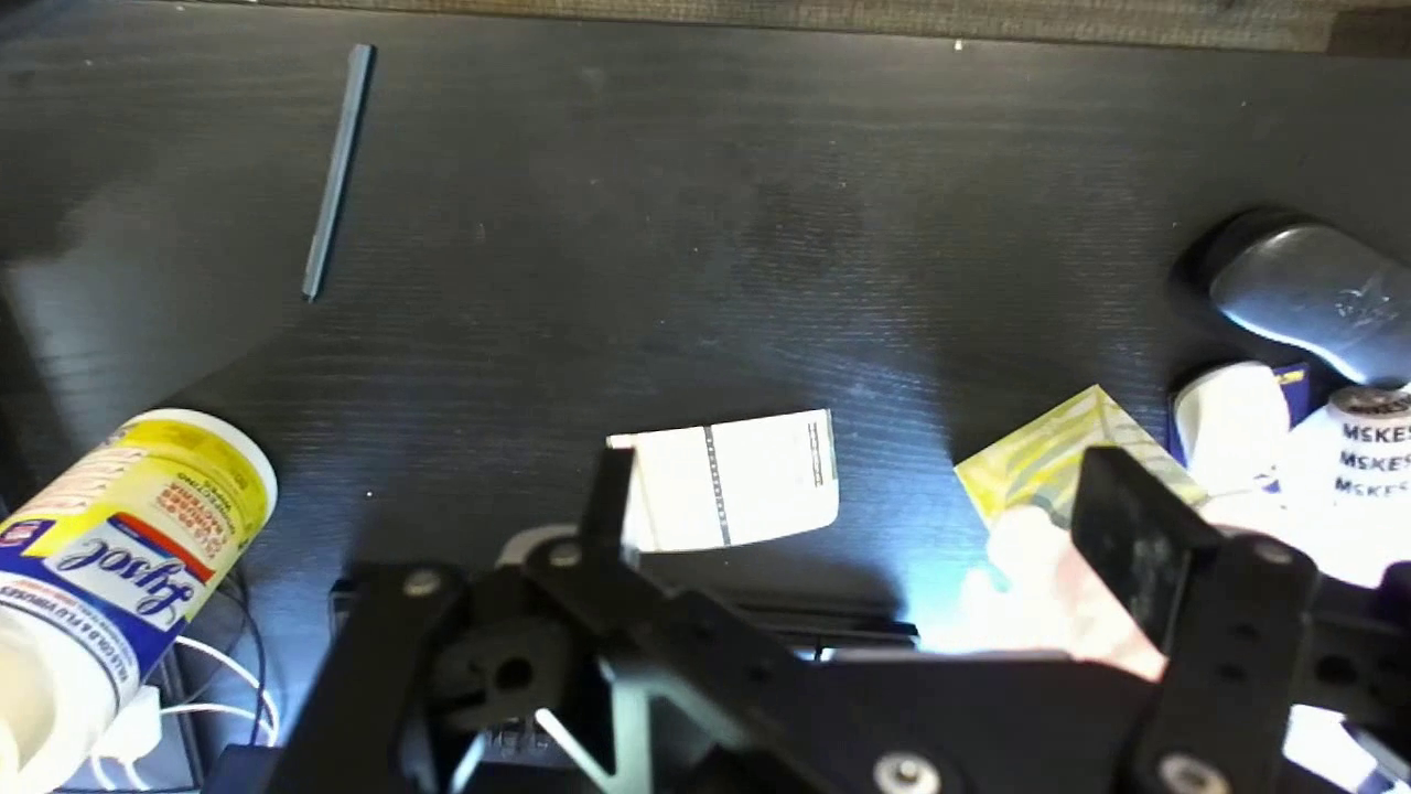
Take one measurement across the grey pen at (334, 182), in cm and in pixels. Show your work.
Physical size ~ 15.4 cm
Opposite edges: (310, 300), (363, 44)
Apparent size = sqrt((363 - 310)**2 + (300 - 44)**2) = 261 px
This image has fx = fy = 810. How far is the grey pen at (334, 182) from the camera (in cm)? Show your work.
Depth = focal length * physical size / apparent size = 810 * 15.4 / 261 = 47.8 cm
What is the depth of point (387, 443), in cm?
55.1
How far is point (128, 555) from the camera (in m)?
0.424
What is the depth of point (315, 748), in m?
0.080
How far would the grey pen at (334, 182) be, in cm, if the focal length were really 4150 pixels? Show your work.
Depth = focal length * physical size / apparent size = 4150 * 15.4 / 261 = 244.9 cm
